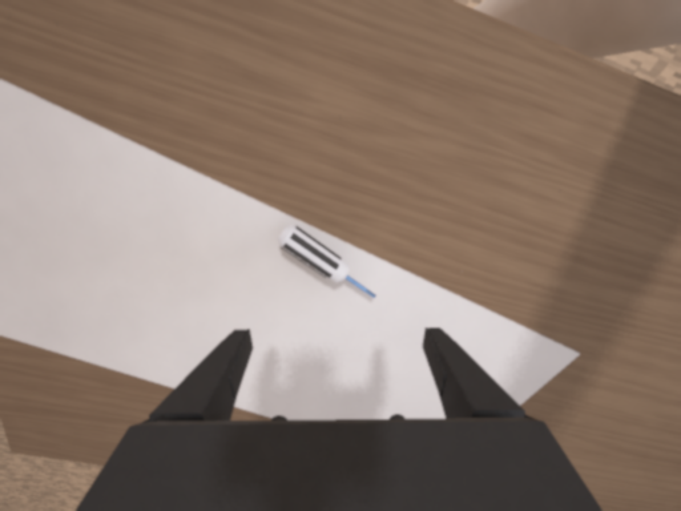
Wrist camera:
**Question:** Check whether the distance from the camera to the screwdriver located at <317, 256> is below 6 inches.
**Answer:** no

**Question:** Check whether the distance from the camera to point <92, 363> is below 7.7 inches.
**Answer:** no

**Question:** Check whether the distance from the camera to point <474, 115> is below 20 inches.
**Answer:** yes

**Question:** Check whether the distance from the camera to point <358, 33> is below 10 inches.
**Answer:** yes

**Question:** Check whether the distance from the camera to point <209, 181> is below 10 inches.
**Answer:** yes

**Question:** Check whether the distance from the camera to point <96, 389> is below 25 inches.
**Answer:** yes

